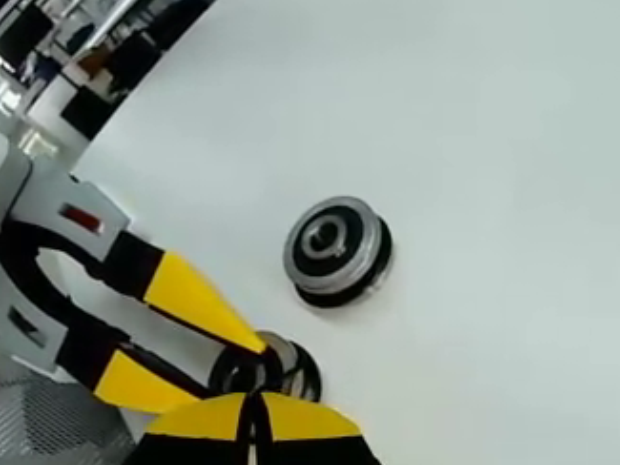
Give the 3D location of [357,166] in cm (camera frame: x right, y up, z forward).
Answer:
(2.4, 3.2, 19.6)

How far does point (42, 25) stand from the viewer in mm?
2683

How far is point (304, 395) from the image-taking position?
134 mm

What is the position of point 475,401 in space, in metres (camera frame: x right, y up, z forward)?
(0.053, -0.053, 0.112)

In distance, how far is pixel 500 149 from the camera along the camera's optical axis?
0.154 m

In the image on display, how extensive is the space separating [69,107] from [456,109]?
4005 mm

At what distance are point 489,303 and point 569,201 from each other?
0.049m

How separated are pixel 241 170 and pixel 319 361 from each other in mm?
144

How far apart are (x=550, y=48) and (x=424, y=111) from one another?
7.8 cm

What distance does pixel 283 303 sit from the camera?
176 mm

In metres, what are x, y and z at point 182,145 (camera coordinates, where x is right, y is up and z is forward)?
(-0.109, 0.074, 0.326)

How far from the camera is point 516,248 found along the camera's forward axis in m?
0.131

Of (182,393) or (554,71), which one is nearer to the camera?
(182,393)

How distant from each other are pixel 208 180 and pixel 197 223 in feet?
0.126

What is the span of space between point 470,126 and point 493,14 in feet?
0.307

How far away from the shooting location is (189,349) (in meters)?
0.191

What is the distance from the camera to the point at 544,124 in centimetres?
14.7

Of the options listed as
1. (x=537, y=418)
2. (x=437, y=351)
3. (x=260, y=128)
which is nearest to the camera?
(x=537, y=418)

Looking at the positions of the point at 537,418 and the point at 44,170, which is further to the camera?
the point at 44,170

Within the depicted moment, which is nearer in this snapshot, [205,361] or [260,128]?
[205,361]

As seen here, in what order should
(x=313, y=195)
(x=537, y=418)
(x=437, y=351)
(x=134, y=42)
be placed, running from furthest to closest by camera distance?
(x=134, y=42) → (x=313, y=195) → (x=437, y=351) → (x=537, y=418)

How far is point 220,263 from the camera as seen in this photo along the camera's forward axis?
213 mm

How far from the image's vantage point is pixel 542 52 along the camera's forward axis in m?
0.164
